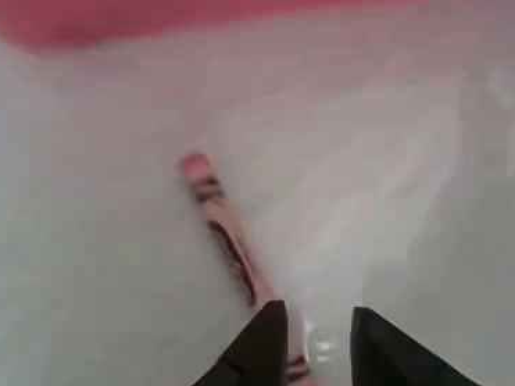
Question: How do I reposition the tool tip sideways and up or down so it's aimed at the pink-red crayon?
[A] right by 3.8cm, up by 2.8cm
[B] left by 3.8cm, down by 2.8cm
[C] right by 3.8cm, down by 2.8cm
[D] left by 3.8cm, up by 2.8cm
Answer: [D]

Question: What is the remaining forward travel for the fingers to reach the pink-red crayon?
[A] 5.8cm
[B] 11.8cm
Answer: [A]

